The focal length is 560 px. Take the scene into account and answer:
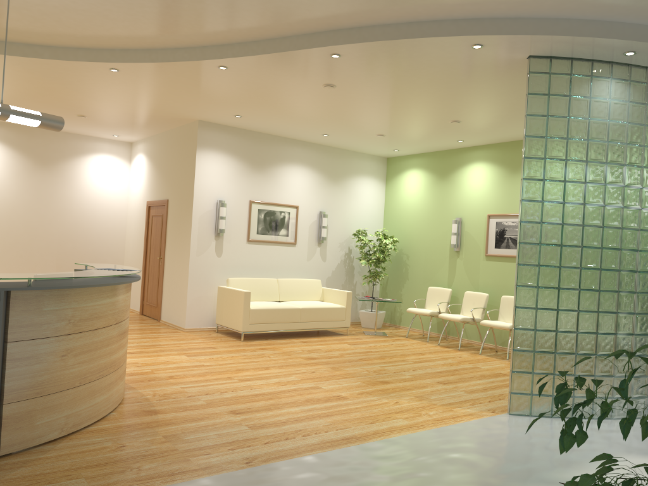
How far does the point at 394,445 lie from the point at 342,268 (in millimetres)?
6606

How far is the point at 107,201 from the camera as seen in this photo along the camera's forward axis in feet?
36.7

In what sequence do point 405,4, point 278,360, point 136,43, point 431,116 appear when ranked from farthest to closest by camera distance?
point 431,116
point 278,360
point 136,43
point 405,4

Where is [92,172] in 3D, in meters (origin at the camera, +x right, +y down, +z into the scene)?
(-4.53, -1.38, 10.98)

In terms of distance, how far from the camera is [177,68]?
247 inches

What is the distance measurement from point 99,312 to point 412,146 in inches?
276

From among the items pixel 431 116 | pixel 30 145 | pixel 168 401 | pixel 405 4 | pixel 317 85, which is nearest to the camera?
pixel 405 4

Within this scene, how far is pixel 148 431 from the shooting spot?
4176mm

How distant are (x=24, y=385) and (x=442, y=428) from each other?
317 centimetres

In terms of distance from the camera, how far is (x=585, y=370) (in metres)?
5.23

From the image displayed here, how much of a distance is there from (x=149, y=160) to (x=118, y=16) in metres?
5.46

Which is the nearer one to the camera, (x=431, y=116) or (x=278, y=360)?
(x=278, y=360)

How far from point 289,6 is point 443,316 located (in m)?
5.69

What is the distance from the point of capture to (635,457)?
4.25m

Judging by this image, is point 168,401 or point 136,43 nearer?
point 168,401

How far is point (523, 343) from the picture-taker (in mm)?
5218

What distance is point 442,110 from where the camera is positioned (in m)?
7.39

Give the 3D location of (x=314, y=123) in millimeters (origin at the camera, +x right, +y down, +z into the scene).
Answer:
(-141, -1837, 8642)

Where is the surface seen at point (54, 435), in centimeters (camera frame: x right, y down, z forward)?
(-185, 132, 385)

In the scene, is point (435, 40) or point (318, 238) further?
point (318, 238)

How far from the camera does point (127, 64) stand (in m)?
6.27

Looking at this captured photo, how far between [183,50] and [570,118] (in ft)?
13.1

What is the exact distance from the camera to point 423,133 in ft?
29.0
